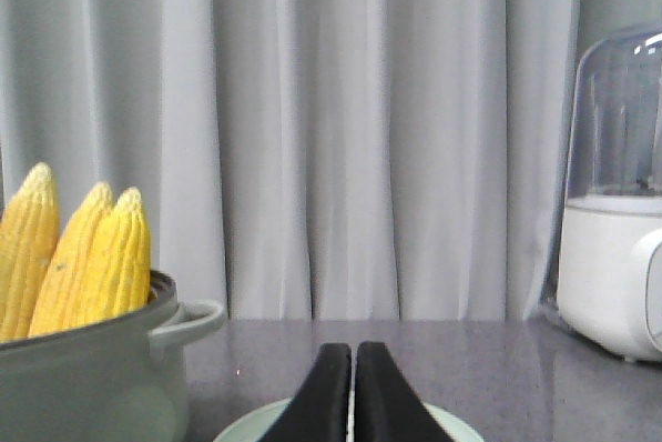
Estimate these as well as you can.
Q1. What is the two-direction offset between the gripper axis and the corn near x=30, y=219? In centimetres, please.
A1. The alignment correction needed for the corn near x=30, y=219 in the gripper's own frame is 25.0 cm to the left and 6.4 cm down.

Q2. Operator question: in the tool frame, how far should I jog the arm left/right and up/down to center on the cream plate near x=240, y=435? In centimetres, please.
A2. It's 8.4 cm to the left and 20.9 cm down.

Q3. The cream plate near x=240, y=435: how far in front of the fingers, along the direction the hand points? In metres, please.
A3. Something like 0.232 m.

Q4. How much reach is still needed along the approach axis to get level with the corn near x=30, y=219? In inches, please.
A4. 12.2 in.

